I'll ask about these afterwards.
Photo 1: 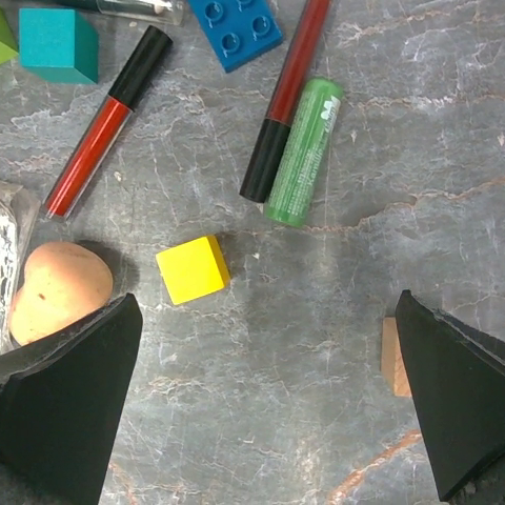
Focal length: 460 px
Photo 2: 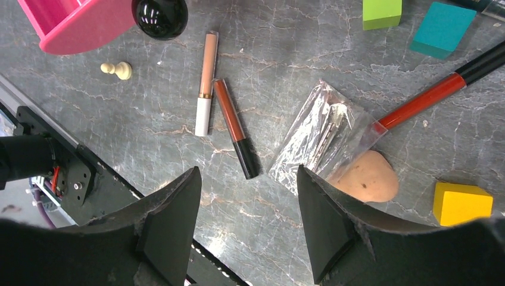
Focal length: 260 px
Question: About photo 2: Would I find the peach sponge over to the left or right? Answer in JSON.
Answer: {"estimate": "right"}

